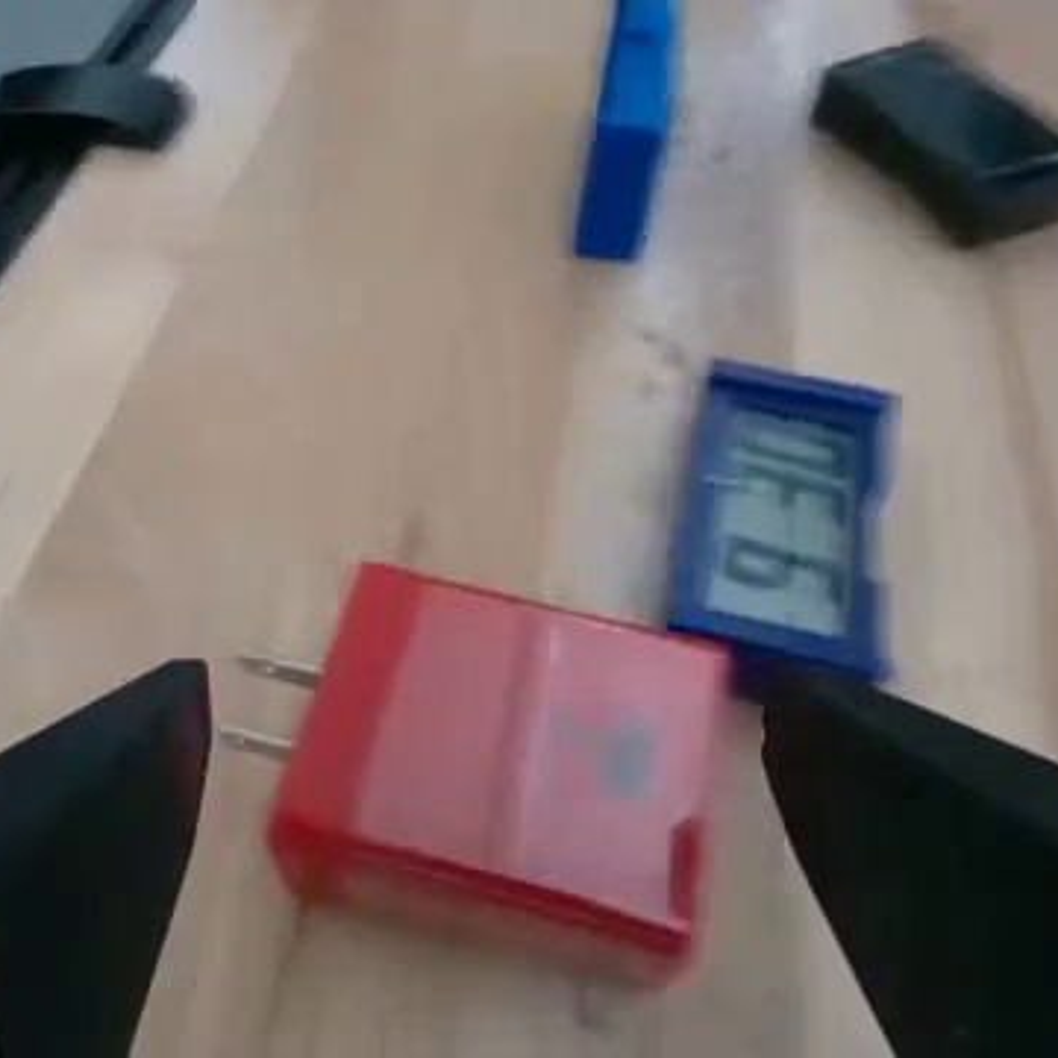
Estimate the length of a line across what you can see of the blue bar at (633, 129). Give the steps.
Actual size: about 1.5 cm
Opposite edges: (598, 123), (667, 136)
Size in pixels = sqrt((667 - 598)^2 + (136 - 123)^2) = 70 px
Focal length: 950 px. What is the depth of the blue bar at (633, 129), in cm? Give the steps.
Distance from the camera = focal length * actual size / size in pixels = 950 * 1.5 / 70 = 20.4 cm
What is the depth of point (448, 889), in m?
0.12
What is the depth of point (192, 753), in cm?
9.8
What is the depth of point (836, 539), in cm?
16.2
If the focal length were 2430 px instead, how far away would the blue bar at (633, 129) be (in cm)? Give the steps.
Distance from the camera = focal length * actual size / size in pixels = 2430 * 1.5 / 70 = 52.1 cm
